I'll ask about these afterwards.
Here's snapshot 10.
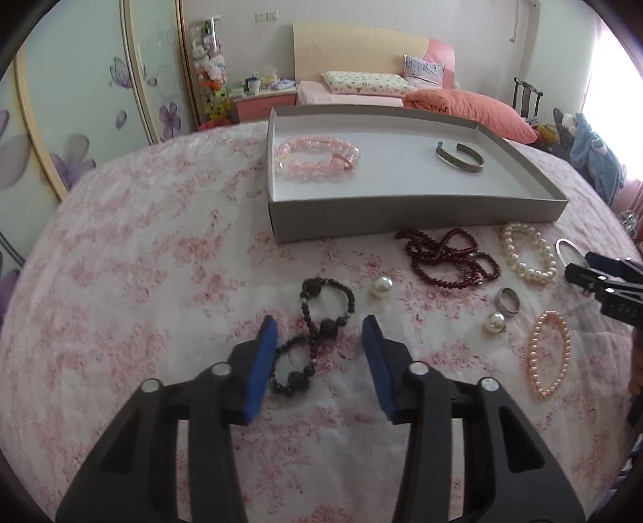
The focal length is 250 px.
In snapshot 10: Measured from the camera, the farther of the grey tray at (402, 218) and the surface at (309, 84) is the surface at (309, 84).
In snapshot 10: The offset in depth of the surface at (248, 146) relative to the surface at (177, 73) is -0.92 m.
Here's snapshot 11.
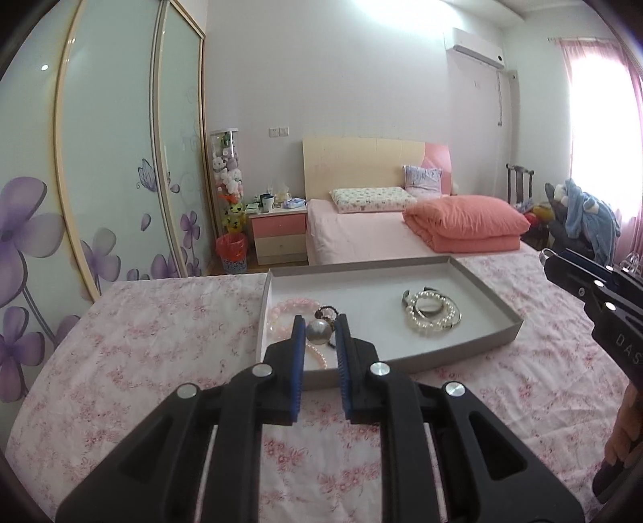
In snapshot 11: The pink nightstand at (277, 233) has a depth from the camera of 1.97 m.
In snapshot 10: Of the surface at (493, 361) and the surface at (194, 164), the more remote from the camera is the surface at (194, 164).
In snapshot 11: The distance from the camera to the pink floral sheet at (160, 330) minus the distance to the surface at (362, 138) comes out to -1.73 m.
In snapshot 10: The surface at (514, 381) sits 0.10 m from the camera.
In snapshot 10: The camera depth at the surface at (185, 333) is 0.12 m.
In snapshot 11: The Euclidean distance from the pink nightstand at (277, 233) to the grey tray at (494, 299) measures 1.81 m.
